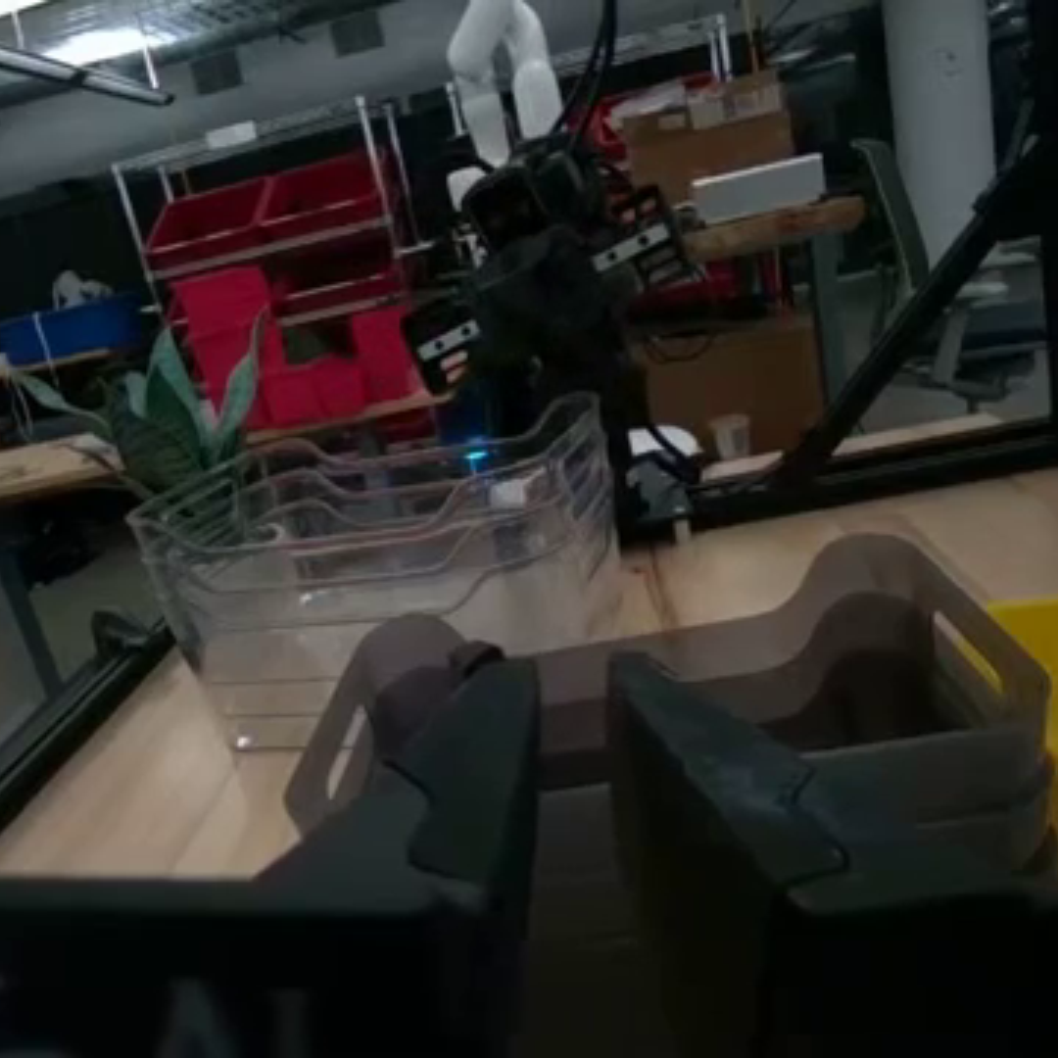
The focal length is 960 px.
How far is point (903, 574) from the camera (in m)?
0.33
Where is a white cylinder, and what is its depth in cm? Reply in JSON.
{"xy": [947, 130], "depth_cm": 383.8}
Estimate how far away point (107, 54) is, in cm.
447.2
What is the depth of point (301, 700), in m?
0.55
